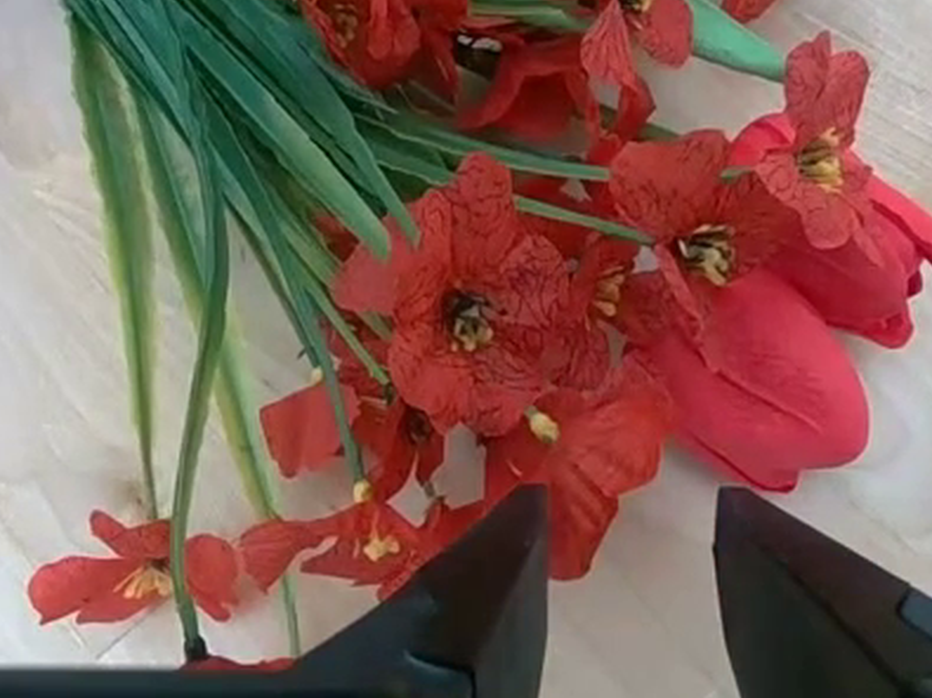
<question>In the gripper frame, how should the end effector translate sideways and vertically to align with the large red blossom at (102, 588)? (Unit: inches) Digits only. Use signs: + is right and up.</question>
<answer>-3.8, -1.2</answer>
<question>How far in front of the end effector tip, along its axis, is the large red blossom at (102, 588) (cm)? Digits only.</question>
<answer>2.4</answer>
